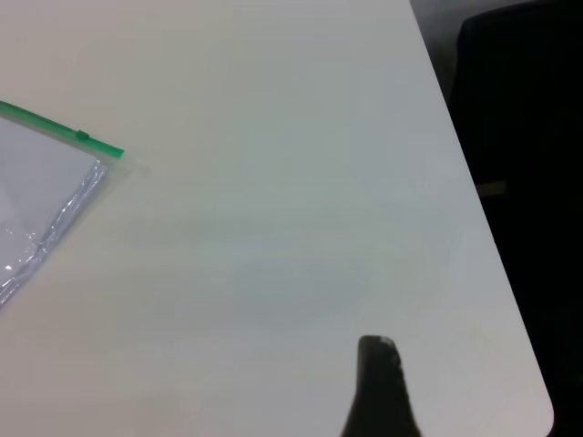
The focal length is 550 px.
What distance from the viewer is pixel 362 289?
498mm

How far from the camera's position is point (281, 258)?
0.51 meters

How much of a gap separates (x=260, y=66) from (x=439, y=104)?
0.676 feet

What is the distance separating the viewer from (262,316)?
47.8cm

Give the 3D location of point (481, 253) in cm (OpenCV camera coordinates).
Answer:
(18.4, 2.9, 52.6)

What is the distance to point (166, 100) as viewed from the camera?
59.5 cm

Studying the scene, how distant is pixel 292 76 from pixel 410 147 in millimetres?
157

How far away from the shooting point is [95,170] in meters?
0.54

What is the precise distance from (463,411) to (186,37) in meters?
0.49

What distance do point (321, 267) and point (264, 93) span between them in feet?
0.72

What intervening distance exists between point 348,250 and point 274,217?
0.08m

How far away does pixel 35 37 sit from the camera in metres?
0.63

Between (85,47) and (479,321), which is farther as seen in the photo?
(85,47)

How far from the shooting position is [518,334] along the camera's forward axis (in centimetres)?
48.7

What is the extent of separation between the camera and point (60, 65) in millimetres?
609

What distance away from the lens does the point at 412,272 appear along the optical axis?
0.51 meters

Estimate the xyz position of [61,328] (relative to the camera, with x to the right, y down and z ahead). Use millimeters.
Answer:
(-185, 87, 460)

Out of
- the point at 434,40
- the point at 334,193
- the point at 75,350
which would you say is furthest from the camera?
the point at 434,40

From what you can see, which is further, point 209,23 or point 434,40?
point 434,40

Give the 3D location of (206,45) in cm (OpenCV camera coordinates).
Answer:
(-9.3, -20.6, 64.2)

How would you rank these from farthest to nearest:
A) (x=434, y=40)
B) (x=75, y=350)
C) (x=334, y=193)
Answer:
(x=434, y=40)
(x=334, y=193)
(x=75, y=350)

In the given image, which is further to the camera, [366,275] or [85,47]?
[85,47]

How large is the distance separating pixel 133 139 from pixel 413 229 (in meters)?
0.29
